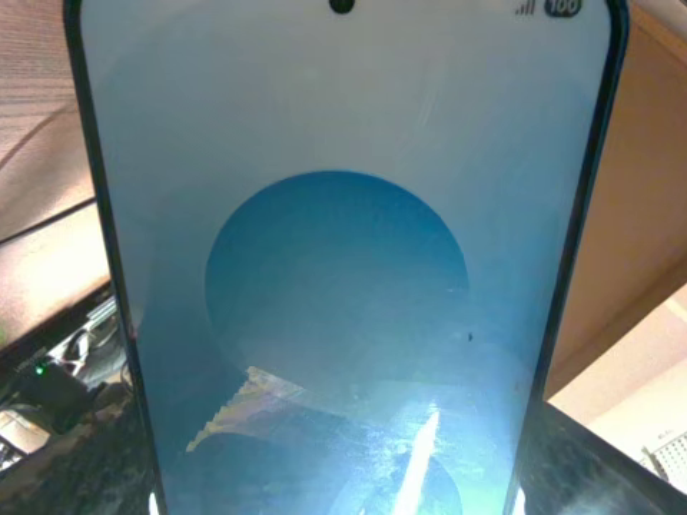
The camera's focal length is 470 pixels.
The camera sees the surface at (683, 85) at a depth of 77.0 centimetres.
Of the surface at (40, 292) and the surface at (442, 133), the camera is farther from the surface at (40, 292).
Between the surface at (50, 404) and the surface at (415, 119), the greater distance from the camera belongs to the surface at (50, 404).
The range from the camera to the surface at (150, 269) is 8.0 centimetres.
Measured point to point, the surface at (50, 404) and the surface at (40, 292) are 13.1 centimetres apart.
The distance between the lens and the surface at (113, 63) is 6.8 centimetres.
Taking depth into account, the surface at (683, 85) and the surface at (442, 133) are 93.7 centimetres apart.
